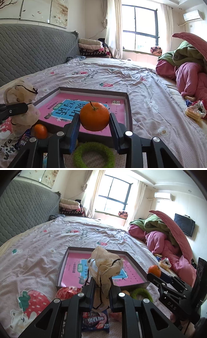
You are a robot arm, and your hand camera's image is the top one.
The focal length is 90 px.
[request] Which is farther out, the bag seen at column 21, row 94 or the surface at column 109, row 28? Tell me briefly.
[reply] The surface at column 109, row 28, I'd say.
[request] I want to know how far the grey headboard seen at column 19, row 50 is from the camera. Tell me briefly.
[reply] Maybe 55.7 cm.
[request] From this vantage point, how far off is the surface at column 102, row 49? Tell me briefly.
[reply] Maybe 192.2 cm.
[request] Give me the difference in range between the surface at column 70, row 35 and the surface at column 140, row 65, the first being farther. Tell me briefly.
[reply] That's about 40.4 cm.
[request] What distance is there between the surface at column 149, row 27 and the grey headboard seen at column 19, row 50? Tell me briefly.
[reply] Somewhere around 389.8 cm.
[request] Depth estimate for the surface at column 149, row 27, please. Tell me briefly.
[reply] That's 282.8 cm.
